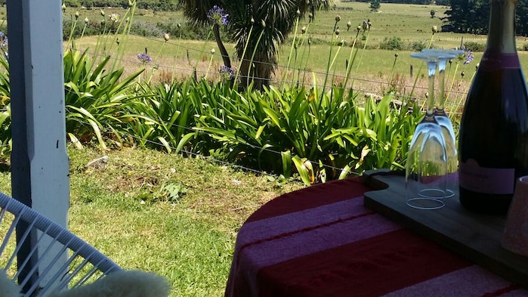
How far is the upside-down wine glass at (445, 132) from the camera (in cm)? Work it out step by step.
Edge pixels: (429, 49), (453, 195)
Actual span ≈ 24.7 cm
Apparent span = √((453 − 429)² + (195 − 49)²) = 148 px
Focal length ≈ 640 px
Distance = focal length × actual span / apparent span = 640 × 24.7 / 148 = 106.8 cm
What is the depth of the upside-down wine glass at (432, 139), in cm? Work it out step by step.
Edge pixels: (429, 49), (428, 210)
Actual span ≈ 27.0 cm
Apparent span = √((429 − 428)² + (210 − 49)²) = 161 px
Distance = focal length × actual span / apparent span = 640 × 27.0 / 161 = 107.3 cm
